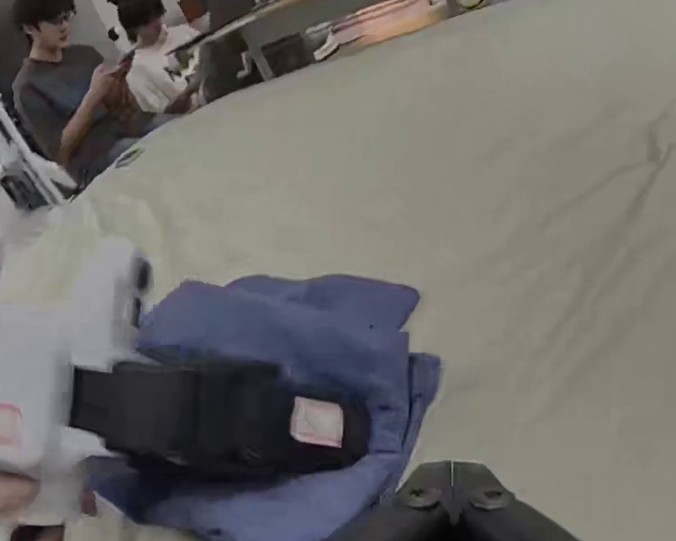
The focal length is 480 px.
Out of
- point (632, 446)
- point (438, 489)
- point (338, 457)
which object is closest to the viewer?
point (438, 489)

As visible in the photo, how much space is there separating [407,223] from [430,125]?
6.48 inches

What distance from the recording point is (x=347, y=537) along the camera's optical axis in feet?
0.250

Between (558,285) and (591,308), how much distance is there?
0.026 metres

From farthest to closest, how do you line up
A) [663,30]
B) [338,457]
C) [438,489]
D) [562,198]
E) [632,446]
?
[663,30]
[562,198]
[338,457]
[632,446]
[438,489]

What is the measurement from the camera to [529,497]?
0.162m

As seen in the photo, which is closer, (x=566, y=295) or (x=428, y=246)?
(x=566, y=295)

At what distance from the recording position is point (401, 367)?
230 millimetres

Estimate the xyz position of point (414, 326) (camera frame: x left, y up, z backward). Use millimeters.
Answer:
(-42, -31, -263)

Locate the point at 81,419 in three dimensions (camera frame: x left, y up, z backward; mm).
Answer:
(112, -62, -183)

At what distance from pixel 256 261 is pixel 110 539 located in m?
0.244

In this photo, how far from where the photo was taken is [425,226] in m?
0.330

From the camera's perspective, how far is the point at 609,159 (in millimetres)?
290

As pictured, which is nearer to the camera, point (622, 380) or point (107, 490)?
point (622, 380)

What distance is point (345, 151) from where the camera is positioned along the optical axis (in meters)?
0.505

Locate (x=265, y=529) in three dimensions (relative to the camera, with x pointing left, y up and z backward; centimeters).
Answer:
(3.6, -11.0, -18.9)

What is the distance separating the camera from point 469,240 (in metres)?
0.297

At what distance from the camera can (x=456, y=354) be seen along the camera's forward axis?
0.233 m

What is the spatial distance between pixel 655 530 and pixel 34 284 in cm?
84.3

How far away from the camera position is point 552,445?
0.173 m

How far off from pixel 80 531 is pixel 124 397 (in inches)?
7.02

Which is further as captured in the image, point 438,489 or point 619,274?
point 619,274

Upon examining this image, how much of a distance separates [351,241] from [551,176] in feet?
0.507
